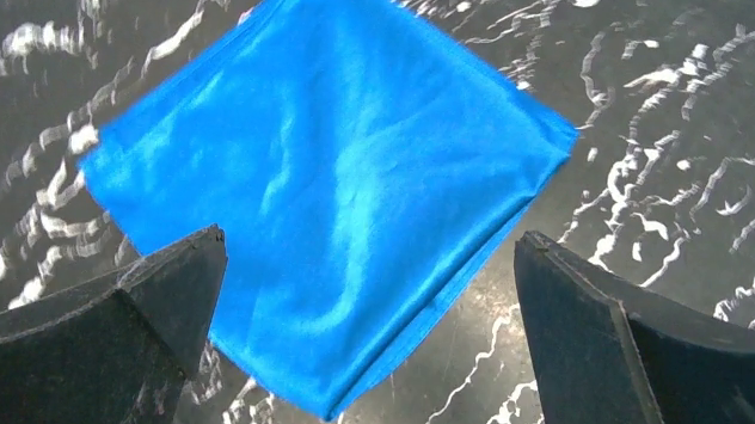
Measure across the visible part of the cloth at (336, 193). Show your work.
Actual span ≈ 25.9 cm
Edges: (180, 70), (460, 290)
Apparent span = √((460 − 180)² + (290 − 70)²) = 356 px
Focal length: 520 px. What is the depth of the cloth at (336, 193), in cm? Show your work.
Distance = focal length × actual span ÷ apparent span = 520 × 25.9 ÷ 356 = 37.8 cm
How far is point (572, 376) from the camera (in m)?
0.10
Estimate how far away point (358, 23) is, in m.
0.38
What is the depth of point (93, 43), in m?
0.40
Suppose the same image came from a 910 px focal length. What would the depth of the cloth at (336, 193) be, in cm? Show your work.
Distance = focal length × actual span ÷ apparent span = 910 × 25.9 ÷ 356 = 66.2 cm
